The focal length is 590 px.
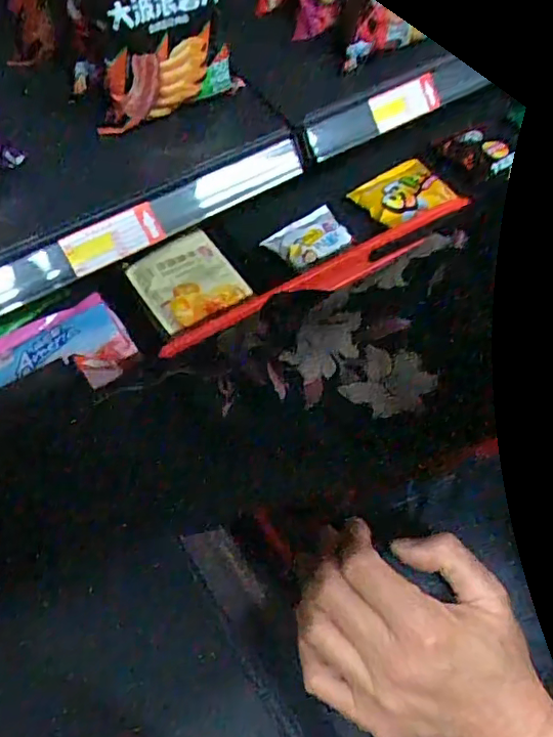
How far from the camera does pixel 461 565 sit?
0.311m

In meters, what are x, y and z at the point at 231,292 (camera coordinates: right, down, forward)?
(-0.062, -0.105, 0.811)

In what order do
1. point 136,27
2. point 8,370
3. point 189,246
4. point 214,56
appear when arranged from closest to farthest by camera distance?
point 136,27, point 214,56, point 8,370, point 189,246

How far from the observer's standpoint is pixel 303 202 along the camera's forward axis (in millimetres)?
916

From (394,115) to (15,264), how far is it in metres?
0.463

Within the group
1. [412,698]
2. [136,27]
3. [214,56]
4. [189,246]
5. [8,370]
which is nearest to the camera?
[412,698]

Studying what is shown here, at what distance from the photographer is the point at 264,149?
60.1cm

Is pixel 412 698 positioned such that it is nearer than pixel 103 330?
Yes

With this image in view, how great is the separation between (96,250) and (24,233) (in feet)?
0.490

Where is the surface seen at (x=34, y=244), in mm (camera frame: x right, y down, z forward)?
(-273, -140, 661)

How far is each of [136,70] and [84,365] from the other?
28.6cm

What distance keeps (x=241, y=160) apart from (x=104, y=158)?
0.151 metres

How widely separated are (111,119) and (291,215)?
0.384 meters

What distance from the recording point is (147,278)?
2.727 ft

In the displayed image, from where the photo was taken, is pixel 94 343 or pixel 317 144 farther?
pixel 94 343

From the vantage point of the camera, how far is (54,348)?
76.4 centimetres

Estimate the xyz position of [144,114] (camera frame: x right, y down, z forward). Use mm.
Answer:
(-132, -256, 591)

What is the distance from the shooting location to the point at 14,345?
2.541ft

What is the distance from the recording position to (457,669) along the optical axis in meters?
0.290

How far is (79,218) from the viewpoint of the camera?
654 millimetres

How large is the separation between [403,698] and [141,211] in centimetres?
45.3

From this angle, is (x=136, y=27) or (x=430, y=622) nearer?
(x=430, y=622)

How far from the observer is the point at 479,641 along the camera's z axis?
293 millimetres
